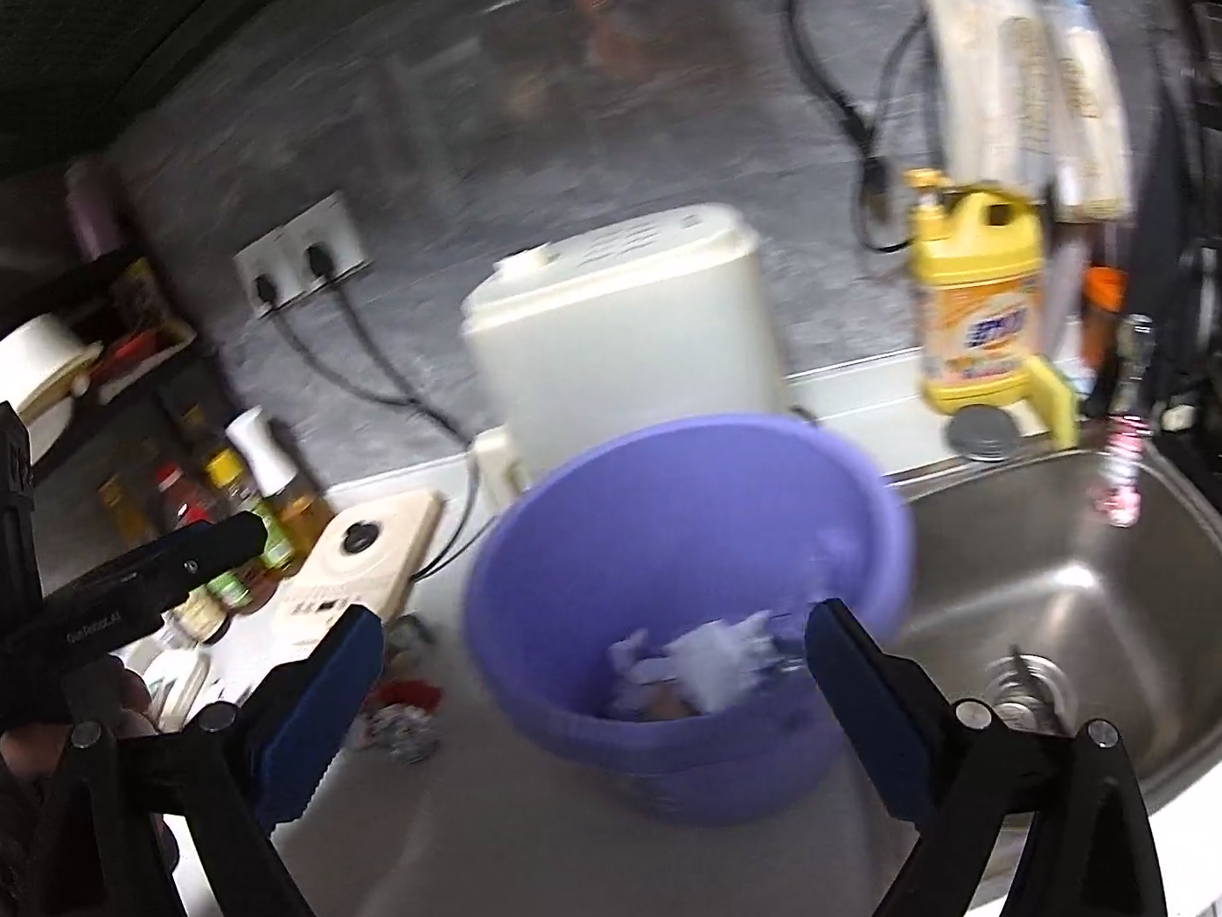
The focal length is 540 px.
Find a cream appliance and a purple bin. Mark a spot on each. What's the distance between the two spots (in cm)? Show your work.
Cream appliance: at (624, 326), depth ≈ 29.0 cm
Purple bin: at (681, 524), depth ≈ 31.6 cm
Gap in the image plane ≈ 11.7 cm
Depth gap = 31.6 − 29.0 = 2.6 cm
Total distance = √(gap in the image plane² + depth gap²) = √(11.7² + 2.6²) = 12.0 cm
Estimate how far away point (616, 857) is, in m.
0.244
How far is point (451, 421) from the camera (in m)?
0.610
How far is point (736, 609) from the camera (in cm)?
32.8
